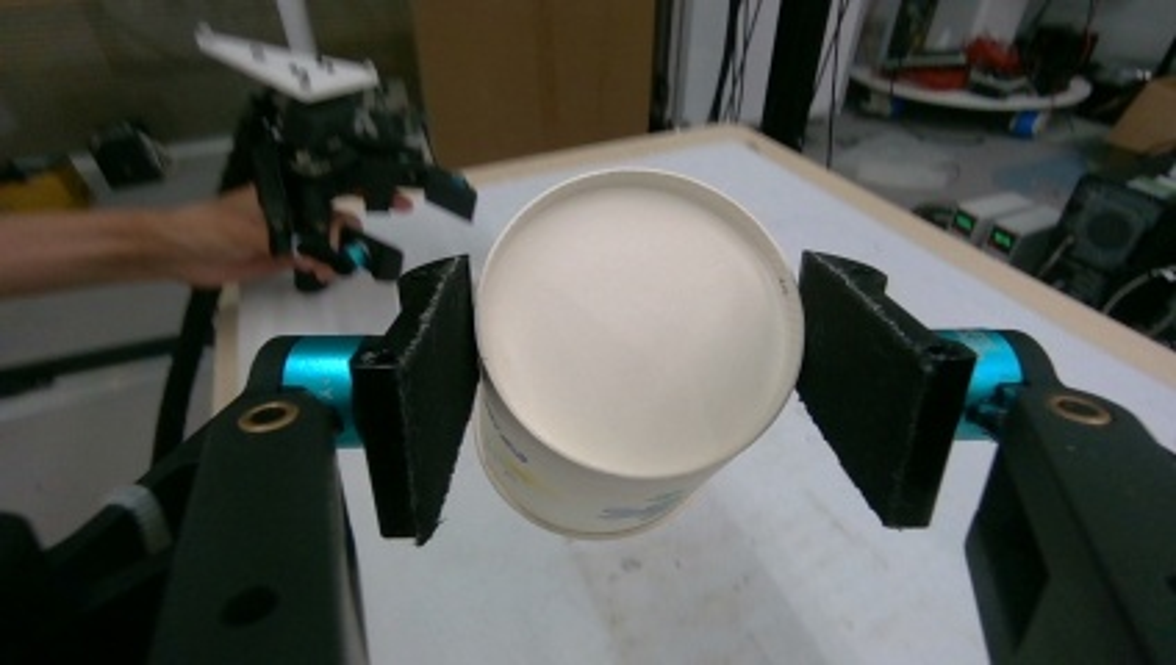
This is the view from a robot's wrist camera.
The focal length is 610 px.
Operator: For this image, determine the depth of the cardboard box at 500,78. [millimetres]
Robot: ~1779mm
